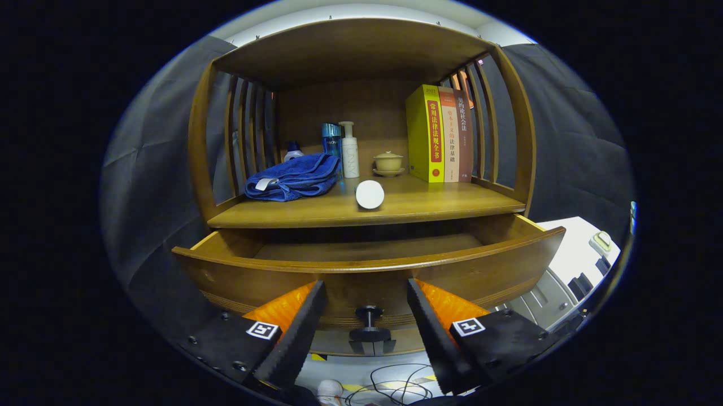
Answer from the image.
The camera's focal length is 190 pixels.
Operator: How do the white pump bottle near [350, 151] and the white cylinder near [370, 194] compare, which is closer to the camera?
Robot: white cylinder
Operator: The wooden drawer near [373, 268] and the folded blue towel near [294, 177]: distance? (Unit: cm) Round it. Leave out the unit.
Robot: 27
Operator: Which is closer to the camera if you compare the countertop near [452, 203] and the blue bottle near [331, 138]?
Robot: countertop
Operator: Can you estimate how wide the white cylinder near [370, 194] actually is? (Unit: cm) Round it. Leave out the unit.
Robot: 4
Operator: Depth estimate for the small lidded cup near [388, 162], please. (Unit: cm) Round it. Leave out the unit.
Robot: 48
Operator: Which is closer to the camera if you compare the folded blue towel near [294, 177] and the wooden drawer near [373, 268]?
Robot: wooden drawer
